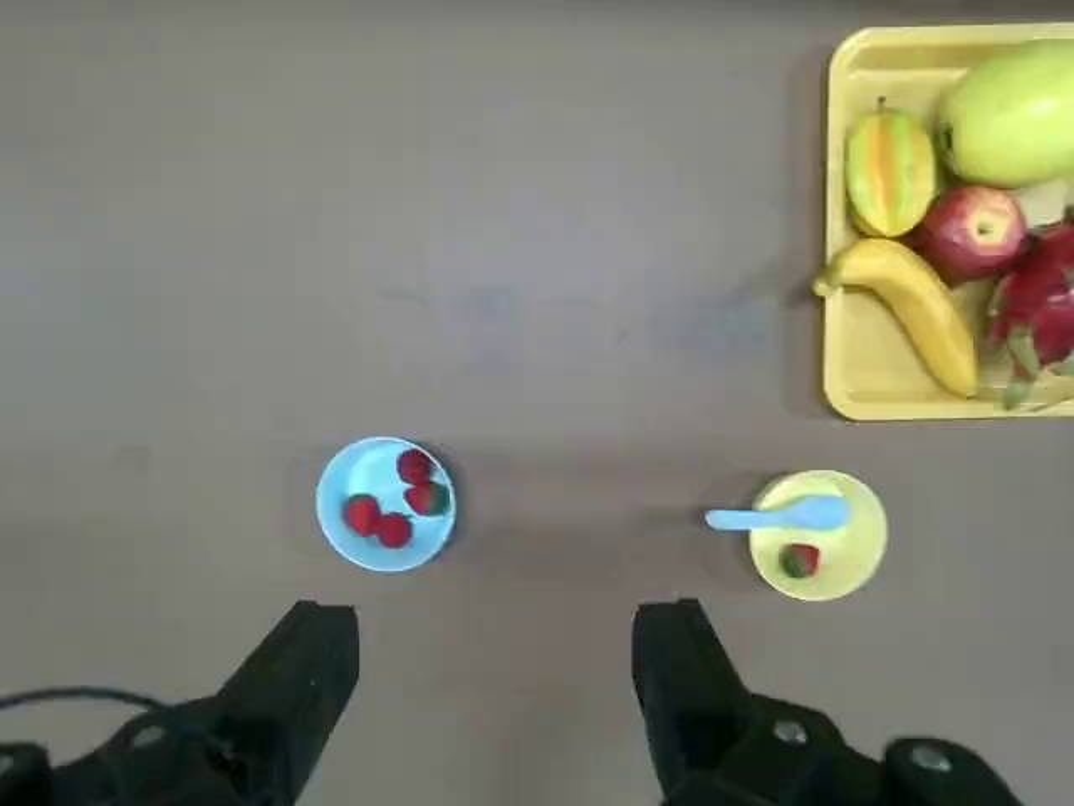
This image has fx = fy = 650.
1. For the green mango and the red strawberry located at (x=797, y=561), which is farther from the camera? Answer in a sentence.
From the camera's viewpoint, the farther of the green mango and the red strawberry located at (x=797, y=561) is the red strawberry.
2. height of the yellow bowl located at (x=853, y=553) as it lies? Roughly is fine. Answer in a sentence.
The yellow bowl located at (x=853, y=553) rises 44 millimeters from the table.
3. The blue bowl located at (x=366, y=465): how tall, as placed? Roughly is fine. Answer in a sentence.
As it sits, the blue bowl located at (x=366, y=465) is 43 millimeters tall.
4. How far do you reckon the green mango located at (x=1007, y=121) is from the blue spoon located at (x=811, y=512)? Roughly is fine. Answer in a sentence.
distance from the green mango located at (x=1007, y=121) to the blue spoon located at (x=811, y=512) is roughly 345 millimeters
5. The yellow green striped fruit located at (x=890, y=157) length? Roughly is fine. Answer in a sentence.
The estimate for the length of the yellow green striped fruit located at (x=890, y=157) is 103 millimeters.
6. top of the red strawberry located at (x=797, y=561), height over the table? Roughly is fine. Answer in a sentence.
The top of the red strawberry located at (x=797, y=561) is 32 millimeters above the table.
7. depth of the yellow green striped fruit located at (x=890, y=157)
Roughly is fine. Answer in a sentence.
The yellow green striped fruit located at (x=890, y=157) sits 524 millimeters from the camera.
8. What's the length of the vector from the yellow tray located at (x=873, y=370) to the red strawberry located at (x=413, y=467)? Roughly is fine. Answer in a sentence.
A string stretched from the yellow tray located at (x=873, y=370) to the red strawberry located at (x=413, y=467) would measure 429 millimeters.
